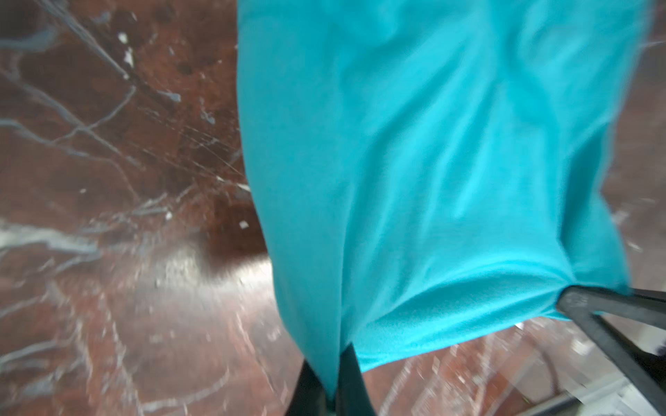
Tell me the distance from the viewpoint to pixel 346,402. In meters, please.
0.059m

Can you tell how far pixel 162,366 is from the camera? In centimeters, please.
11.9cm

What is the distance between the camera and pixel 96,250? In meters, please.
0.096m

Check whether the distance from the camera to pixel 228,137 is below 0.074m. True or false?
false

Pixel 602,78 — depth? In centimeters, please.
14.4cm

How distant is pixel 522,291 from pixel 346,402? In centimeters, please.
12.6cm

